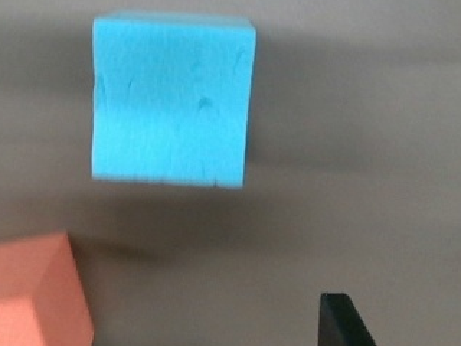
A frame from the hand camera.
**In your own frame, how far and which ways do you need to move to touch the blue block at 173,74? (in metres) Roughly is fine. Reply in plain English.**
0.00 metres to the right, 0.07 metres up and 0.04 metres forward, gripper frame.

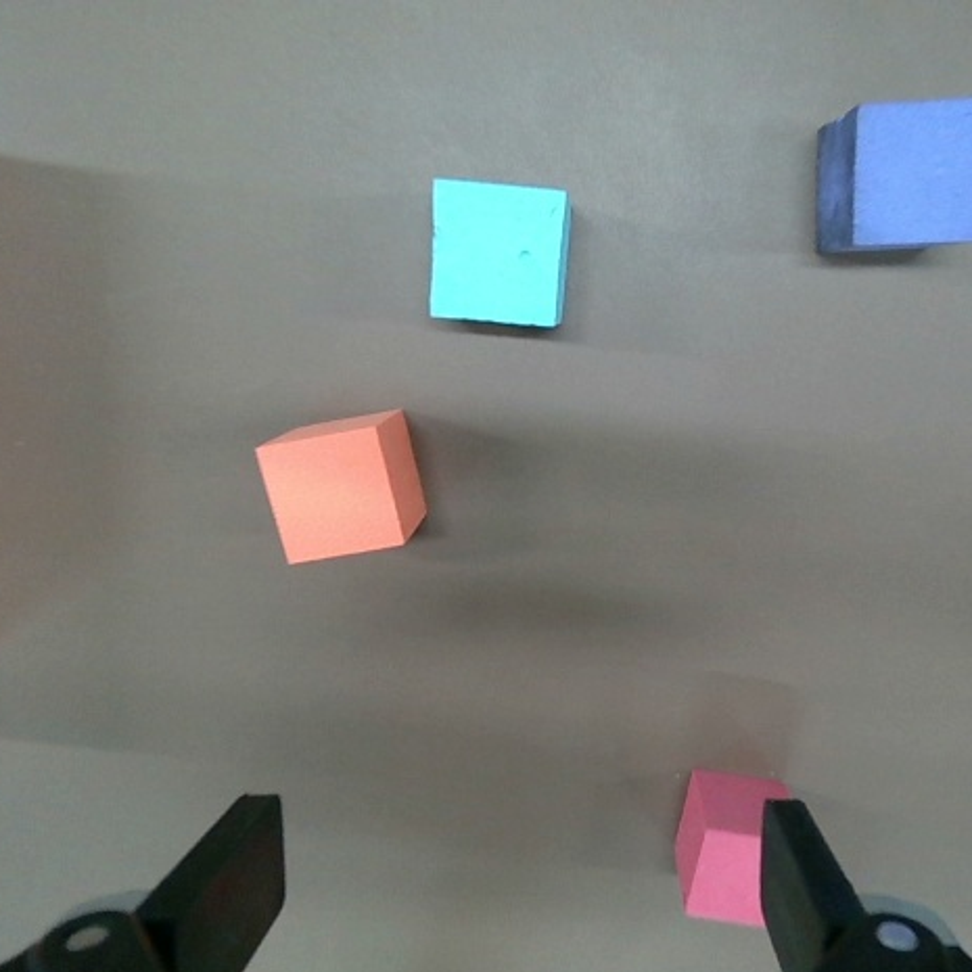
**In your own frame, how far and which ways do you need to move to touch the blue block at 901,166? (in metres) Roughly is fine. Reply in plain English.**
0.15 metres to the right, 0.19 metres up and 0.20 metres forward, gripper frame.

